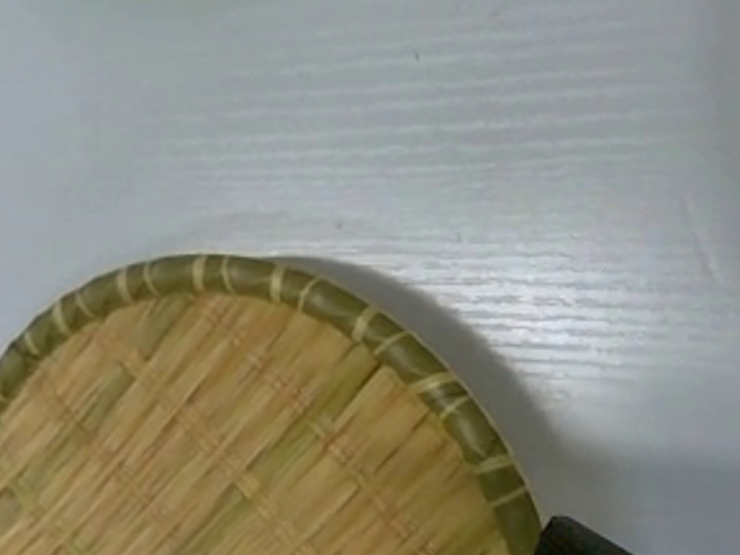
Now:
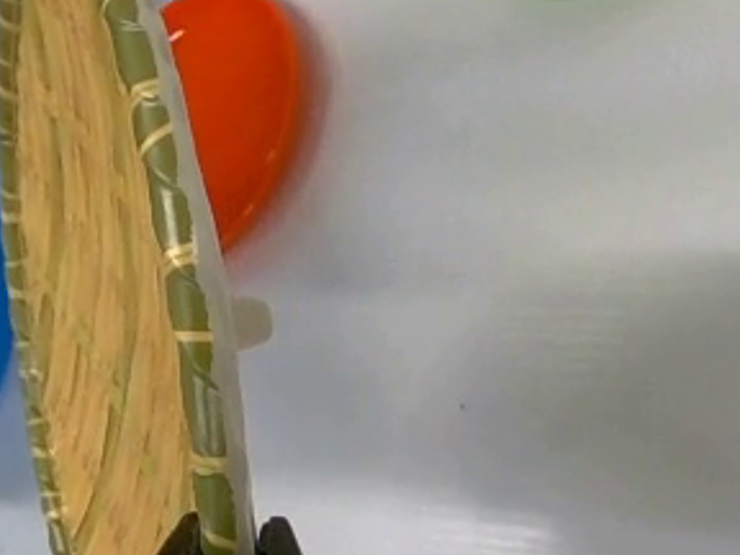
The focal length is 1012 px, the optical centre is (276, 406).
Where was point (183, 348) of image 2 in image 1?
moved
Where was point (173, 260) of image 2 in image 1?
moved
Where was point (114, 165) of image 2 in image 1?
out of view
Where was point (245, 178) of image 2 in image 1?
out of view
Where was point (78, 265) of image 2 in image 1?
out of view
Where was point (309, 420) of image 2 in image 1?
out of view
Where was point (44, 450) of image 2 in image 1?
out of view
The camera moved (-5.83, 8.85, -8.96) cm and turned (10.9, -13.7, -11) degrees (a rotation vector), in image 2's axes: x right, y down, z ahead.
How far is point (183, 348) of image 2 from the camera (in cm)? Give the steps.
Match in image 1: it moved, so can't triangulate
Estimated depth ~ 11.7 cm
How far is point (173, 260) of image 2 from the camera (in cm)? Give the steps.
Match in image 1: it moved, so can't triangulate
Estimated depth ~ 11.7 cm
